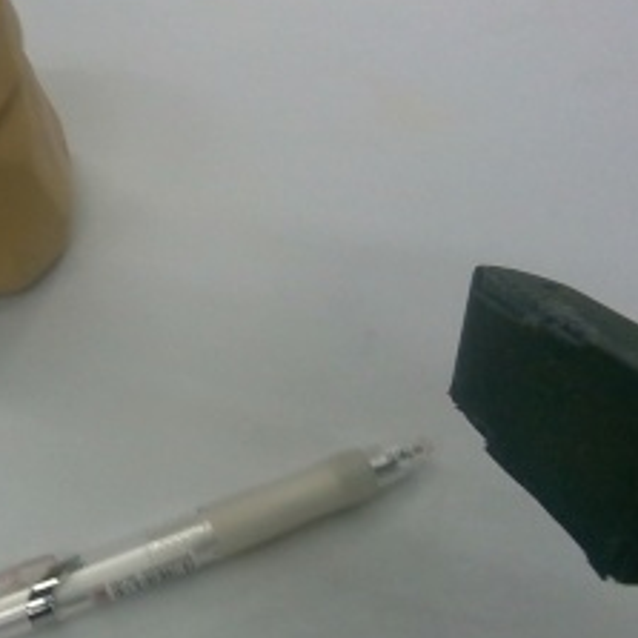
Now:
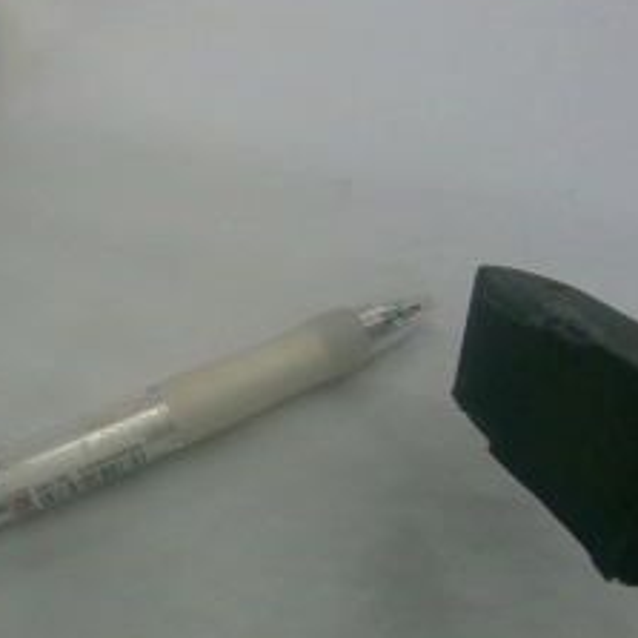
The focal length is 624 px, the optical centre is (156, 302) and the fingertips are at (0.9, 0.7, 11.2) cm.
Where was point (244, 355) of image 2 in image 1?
[274, 485]
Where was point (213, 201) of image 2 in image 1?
[258, 346]
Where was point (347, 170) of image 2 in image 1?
[373, 321]
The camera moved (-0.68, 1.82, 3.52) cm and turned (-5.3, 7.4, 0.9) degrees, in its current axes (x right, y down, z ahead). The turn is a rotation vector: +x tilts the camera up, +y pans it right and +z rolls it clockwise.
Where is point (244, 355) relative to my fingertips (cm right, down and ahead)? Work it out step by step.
Same point in image 1: (274, 485)
Lens distortion: small
Without the rotation = (274, 485) rotated by (5.3, -7.4, -0.9) degrees = (193, 420)
Shift in y = 420 - 355 = 65 px
Pixels from centre = 420 - 302 = 118 px
Depth = (focal length × move down - pixels from centre × move ahead) / shift = (624 × 1.82 - 118 × 3.52) / 65 = (1135.68 - 415.36) / 65 = 720.32 / 65 = 11.1 cm
Right of the camera = (x - centre x) × depth / focal length = (244 - 156) × 11.1 / 624 = 1.6 cm
Down from the camera = (y - centre y) × depth / focal length = (355 - 302) × 11.1 / 624 = 0.9 cm
From the fingertips = (right, down, depth) - fingertips = (1.6, 0.9, 11.1) - (0.9, 0.7, 11.2) = (0.7, 0.2, -0.1) cm
Between the fingers? yes
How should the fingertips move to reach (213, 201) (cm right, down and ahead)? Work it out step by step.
Same point in image 1: (258, 346)
Lens distortion: small
Without the rotation = (258, 346) rotated by (5.3, -7.4, -0.9) degrees = (177, 287)
Shift in y = 287 - 201 = 86 px
Pixels from centre = 287 - 302 = -15 px
Depth = (focal length × move down - pixels from centre × move ahead) / shift = (624 × 1.82 - (-15) × 3.52) / 86 = (1135.68 - (-52.8)) / 86 = 1188.48 / 86 = 13.8 cm
Right of the camera = (x - centre x) × depth / focal length = (213 - 156) × 13.8 / 624 = 1.3 cm
Down from the camera = (y - centre y) × depth / focal length = (201 - 302) × 13.8 / 624 = -2.2 cm
From the fingertips = (right, down, depth) - fingertips = (1.3, -2.2, 13.8) - (0.9, 0.7, 11.2) = (0.4, -2.9, 2.6) cm
Between the fingers? no
